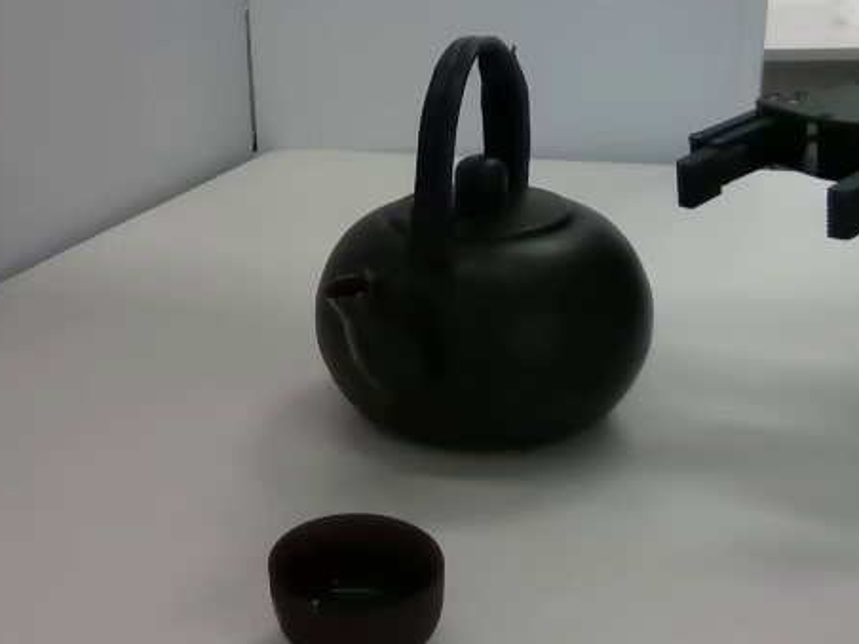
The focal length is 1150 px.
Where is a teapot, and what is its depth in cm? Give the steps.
Position in the image: (487, 304)
Edges: (389, 205), (647, 350)
Span in pixels = sqrt((647 - 389)^2 + (350 - 205)^2) = 296 px
Physical span ≈ 11.6 cm
Depth = focal length * physical span / span in pixels = 1150 * 11.6 / 296 = 45.1 cm
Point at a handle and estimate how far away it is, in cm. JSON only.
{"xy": [502, 95], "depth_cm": 48.5}
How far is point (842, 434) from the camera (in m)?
0.452
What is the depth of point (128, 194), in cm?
82.6
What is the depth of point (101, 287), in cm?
68.1
